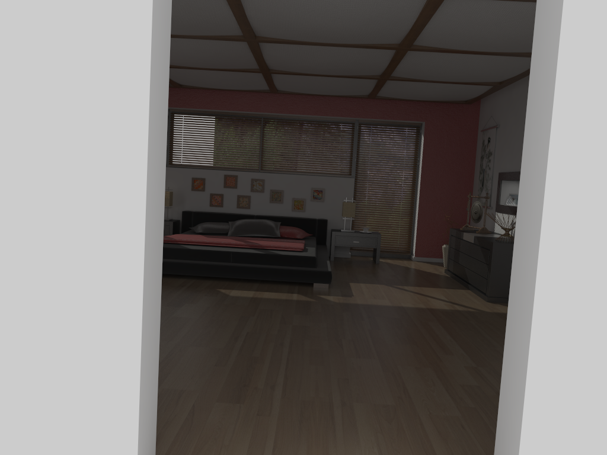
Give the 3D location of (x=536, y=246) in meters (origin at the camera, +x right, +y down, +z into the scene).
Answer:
(0.71, 0.06, 1.61)

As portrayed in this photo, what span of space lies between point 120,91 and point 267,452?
148 centimetres

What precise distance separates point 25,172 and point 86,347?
0.57 meters

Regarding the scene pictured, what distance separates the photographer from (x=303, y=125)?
26.5 feet

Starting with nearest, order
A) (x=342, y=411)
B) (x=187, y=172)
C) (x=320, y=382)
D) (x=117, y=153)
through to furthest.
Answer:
(x=117, y=153), (x=342, y=411), (x=320, y=382), (x=187, y=172)

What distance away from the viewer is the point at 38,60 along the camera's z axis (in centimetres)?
157

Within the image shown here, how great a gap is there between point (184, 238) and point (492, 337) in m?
3.60

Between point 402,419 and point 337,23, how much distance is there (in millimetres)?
2916

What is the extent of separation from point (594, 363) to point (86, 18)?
6.10ft

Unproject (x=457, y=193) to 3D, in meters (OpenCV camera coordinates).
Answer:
(2.32, -0.51, 7.93)

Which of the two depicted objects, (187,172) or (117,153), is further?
(187,172)

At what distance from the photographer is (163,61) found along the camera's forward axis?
5.55 ft

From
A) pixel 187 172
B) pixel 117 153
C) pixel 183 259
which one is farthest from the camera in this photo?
pixel 187 172

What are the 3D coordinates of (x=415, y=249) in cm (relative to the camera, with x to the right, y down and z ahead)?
(171, 34, 802)

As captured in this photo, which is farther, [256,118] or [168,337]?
[256,118]

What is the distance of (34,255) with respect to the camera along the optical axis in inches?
64.0

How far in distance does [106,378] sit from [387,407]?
58.6 inches

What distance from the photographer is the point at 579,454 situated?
164cm

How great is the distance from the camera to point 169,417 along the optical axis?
7.81ft

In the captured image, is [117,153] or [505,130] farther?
[505,130]

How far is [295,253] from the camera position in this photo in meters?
5.77

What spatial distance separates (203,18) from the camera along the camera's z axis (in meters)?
4.15

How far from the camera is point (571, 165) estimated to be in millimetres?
1569
